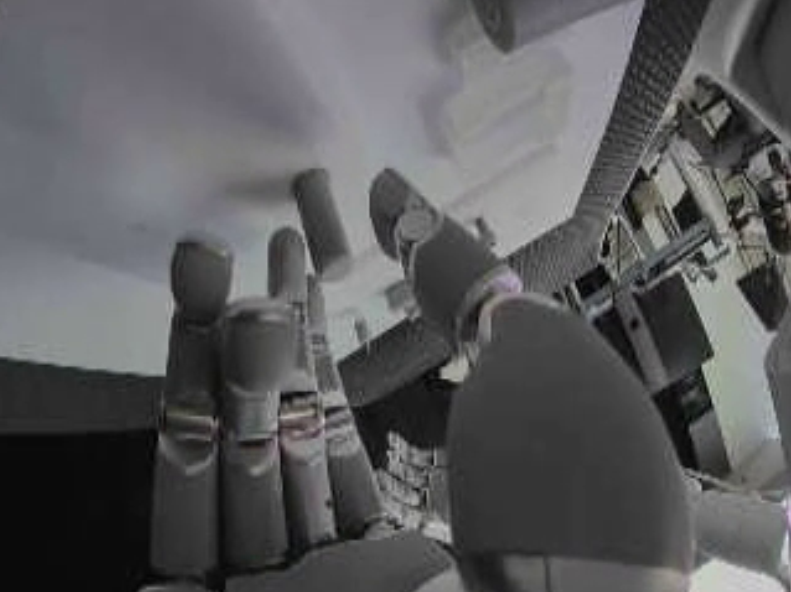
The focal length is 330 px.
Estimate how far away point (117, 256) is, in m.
0.12
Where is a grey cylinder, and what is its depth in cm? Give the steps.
Location: (316, 204)
Edges: (308, 172), (337, 278)
Size in the image = √((337 − 308)² + (278 − 172)²) = 110 px
Real size ≈ 4.0 cm
Depth = focal length × real size / size in the image = 330 × 4.0 / 110 = 12.0 cm
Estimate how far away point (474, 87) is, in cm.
13.2
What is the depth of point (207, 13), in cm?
7.1
